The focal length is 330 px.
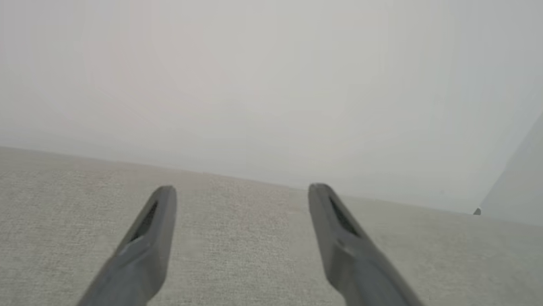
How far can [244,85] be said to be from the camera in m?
0.515

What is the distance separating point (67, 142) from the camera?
0.486m

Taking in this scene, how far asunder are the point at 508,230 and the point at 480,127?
0.773 ft

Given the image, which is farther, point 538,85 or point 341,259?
point 538,85

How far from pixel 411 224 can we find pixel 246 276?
25.4 cm

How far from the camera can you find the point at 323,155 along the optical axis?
0.613 meters

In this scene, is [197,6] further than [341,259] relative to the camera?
Yes

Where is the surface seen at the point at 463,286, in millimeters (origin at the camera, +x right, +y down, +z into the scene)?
(183, 127, 334)

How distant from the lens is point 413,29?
535 millimetres

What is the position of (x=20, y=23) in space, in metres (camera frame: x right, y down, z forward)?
(-0.331, -0.171, 0.402)

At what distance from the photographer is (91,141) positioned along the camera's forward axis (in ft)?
1.622

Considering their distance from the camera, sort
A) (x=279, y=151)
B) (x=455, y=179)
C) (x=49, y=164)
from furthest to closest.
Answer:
(x=455, y=179) > (x=279, y=151) > (x=49, y=164)

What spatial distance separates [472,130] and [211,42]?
1.721ft

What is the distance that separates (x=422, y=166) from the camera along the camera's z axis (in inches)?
26.83

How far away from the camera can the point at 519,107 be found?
0.667m

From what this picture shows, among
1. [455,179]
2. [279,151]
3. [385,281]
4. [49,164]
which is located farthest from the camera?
[455,179]

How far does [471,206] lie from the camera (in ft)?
2.530

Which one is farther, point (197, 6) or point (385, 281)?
point (197, 6)

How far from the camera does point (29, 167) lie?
32.4cm

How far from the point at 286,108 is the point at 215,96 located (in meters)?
0.119

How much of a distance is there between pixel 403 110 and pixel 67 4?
1.810ft

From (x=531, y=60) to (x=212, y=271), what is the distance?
680 mm

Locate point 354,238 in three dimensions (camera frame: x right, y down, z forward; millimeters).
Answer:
(20, 20, 82)
